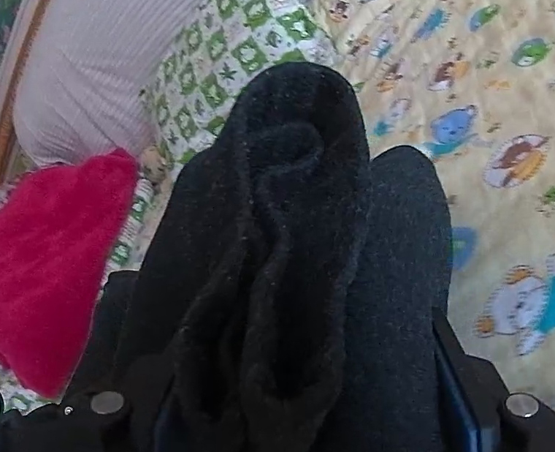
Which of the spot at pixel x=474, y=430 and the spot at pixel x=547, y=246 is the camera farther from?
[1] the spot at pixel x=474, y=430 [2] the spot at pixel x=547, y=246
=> [2]
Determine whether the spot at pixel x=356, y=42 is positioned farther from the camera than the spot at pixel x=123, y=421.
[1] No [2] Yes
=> [2]
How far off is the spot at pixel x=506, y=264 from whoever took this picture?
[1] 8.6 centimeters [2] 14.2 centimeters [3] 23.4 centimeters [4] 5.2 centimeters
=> [2]
